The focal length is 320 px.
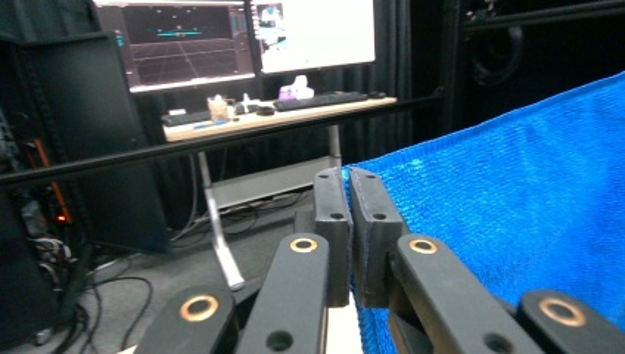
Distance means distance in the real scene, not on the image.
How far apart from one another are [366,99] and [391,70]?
3.599ft

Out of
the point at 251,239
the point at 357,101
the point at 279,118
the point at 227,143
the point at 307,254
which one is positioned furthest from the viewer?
the point at 251,239

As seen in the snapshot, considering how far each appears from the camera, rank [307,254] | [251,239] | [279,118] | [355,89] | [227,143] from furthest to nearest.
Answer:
1. [355,89]
2. [251,239]
3. [279,118]
4. [227,143]
5. [307,254]

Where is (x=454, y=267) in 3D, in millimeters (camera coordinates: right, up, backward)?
(29, -18, -64)

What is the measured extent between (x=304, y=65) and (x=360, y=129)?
0.950m

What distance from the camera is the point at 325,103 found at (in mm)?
1429

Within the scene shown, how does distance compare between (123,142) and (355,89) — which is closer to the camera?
(123,142)

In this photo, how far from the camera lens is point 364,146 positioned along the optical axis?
253.4cm

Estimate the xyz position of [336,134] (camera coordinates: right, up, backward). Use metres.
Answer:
(0.145, 0.236, -1.821)

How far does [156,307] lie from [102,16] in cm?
119.8

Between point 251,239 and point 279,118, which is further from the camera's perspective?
point 251,239

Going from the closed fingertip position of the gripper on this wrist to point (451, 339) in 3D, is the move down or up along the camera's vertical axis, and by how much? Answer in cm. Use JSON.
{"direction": "down", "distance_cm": 1.9}

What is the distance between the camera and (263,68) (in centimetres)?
159.1

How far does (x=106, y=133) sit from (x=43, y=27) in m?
0.660

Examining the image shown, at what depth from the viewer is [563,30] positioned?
3.598 ft

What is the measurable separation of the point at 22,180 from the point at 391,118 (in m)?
2.290

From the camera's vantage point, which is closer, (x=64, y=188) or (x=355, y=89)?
(x=64, y=188)

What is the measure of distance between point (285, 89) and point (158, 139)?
2.558 ft

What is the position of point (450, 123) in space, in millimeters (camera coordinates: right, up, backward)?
(635, 244, -1455)

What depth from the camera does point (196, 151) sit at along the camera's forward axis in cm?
100.0

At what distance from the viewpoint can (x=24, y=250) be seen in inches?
43.79

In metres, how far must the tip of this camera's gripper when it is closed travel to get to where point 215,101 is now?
1.217

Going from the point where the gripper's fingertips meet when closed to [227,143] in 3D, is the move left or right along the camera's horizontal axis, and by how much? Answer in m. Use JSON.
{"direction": "left", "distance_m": 0.282}

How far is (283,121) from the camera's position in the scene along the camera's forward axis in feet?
3.930

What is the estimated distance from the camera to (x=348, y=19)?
5.337 ft

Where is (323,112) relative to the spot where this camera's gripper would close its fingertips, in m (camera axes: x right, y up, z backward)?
(0.038, 0.263, -1.176)

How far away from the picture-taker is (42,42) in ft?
4.336
